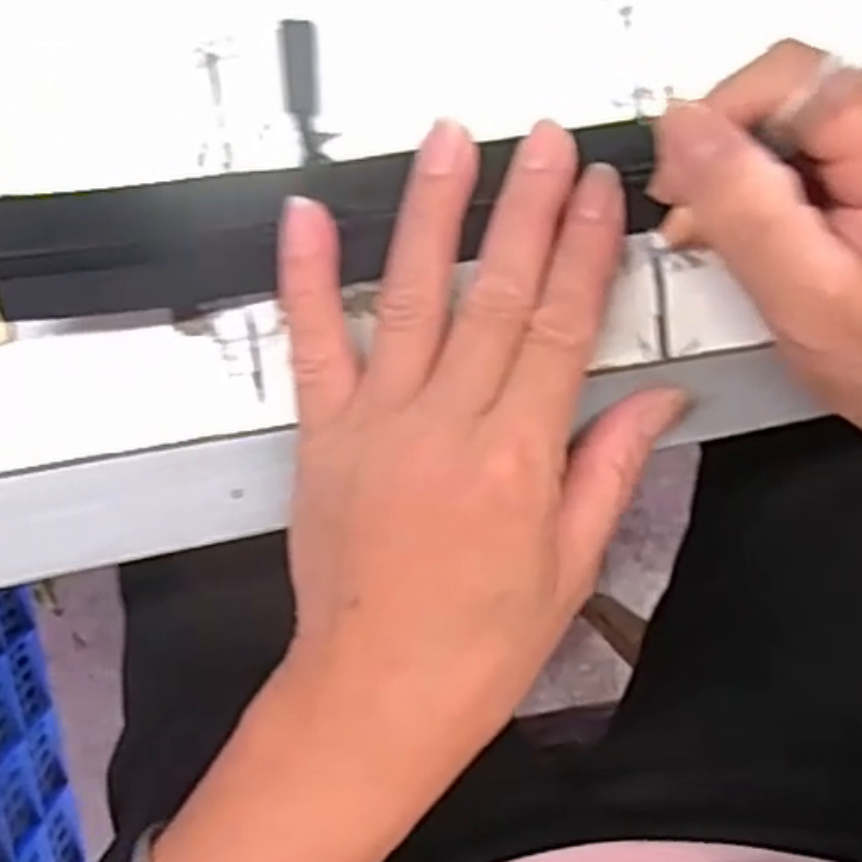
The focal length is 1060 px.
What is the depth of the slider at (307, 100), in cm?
28.5
